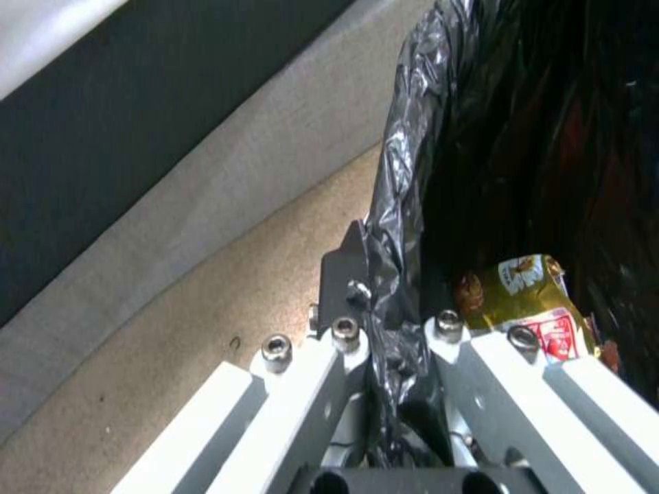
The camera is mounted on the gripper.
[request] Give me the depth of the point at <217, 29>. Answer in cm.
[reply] about 32.9 centimetres
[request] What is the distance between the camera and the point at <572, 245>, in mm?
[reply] about 214 millimetres
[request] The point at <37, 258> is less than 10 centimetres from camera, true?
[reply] no
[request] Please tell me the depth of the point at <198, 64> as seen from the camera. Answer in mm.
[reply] about 334 millimetres
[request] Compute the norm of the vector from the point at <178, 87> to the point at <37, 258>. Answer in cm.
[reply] about 18.2 centimetres
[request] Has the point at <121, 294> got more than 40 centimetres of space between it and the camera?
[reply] yes
